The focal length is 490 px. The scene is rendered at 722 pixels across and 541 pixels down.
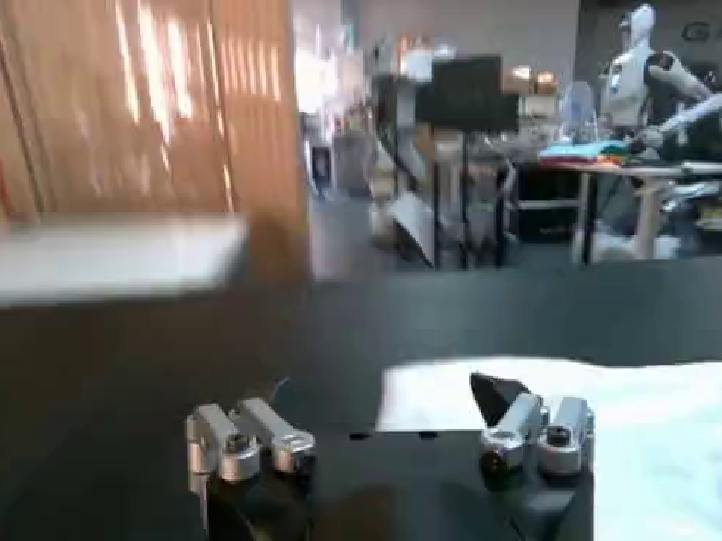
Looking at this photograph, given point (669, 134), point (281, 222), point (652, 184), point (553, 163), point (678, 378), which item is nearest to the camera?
point (678, 378)

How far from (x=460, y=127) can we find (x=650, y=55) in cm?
132.7

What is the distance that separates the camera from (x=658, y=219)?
1.78 metres

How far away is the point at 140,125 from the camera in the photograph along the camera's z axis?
1.22 m

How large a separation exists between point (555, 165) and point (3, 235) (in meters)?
1.89

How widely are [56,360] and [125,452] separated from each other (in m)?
0.19

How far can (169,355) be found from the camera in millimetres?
462

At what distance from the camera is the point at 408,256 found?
3643 millimetres

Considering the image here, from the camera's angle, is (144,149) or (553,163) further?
(553,163)

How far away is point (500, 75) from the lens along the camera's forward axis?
2184mm

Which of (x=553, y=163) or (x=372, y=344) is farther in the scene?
(x=553, y=163)

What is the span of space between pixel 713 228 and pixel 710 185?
1257 mm

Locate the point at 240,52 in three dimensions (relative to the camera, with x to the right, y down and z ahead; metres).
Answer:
(-0.270, -0.489, 1.084)

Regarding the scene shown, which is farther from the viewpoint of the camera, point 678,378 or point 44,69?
point 44,69

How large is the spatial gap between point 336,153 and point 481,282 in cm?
622.2

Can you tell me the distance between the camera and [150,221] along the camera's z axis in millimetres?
1123

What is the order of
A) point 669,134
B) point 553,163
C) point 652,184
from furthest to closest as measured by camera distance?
point 669,134
point 553,163
point 652,184

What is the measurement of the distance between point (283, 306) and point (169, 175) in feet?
2.75

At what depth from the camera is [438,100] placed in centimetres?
231.7

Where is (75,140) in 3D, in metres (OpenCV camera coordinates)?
(-0.722, -0.329, 1.218)

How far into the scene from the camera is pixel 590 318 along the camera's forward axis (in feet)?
1.62

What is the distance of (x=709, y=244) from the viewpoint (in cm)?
306.2

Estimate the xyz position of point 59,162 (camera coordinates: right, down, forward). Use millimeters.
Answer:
(-770, -276, 1230)
